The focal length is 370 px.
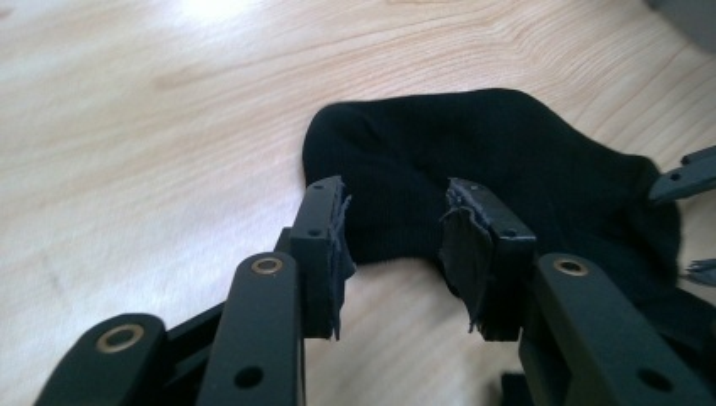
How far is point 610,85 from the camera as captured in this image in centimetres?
19.8

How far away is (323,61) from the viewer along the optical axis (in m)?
0.165

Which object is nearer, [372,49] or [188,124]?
[188,124]

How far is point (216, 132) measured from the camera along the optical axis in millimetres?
143

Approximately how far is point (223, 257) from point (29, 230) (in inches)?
2.43

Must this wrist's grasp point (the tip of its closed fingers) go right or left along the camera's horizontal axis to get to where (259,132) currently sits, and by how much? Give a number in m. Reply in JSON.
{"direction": "left", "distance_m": 0.049}

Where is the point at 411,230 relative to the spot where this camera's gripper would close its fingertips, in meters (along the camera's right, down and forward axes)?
(0.010, 0.008, 0.023)

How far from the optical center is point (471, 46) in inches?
7.37

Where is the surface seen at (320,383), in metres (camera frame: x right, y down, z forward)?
(-0.013, 0.059, 0.120)

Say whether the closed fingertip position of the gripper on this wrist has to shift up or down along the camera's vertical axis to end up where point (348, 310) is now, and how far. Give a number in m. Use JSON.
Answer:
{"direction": "down", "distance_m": 0.036}

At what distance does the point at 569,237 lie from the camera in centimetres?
15.3

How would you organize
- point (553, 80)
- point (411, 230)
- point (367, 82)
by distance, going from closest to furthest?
point (411, 230)
point (367, 82)
point (553, 80)

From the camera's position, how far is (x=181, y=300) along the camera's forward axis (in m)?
0.120

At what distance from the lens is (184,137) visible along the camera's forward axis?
0.458 feet

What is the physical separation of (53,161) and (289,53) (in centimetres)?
9.9

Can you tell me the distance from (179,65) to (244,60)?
0.085 ft

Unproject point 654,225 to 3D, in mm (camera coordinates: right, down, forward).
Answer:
(130, 10, 160)

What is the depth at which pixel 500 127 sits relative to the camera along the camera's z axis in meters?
0.161

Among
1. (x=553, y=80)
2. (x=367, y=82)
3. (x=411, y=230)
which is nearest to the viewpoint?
(x=411, y=230)

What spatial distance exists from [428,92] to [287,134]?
0.069 m

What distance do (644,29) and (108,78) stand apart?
28.9cm

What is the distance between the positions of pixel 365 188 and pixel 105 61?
11.5 cm

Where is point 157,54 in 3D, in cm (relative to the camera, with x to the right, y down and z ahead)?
(-8.2, -6.1, 15.0)

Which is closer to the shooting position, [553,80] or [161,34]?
[161,34]

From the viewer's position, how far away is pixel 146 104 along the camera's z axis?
0.141 metres

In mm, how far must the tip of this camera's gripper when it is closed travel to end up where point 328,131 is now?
51

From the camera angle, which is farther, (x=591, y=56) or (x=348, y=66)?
(x=591, y=56)
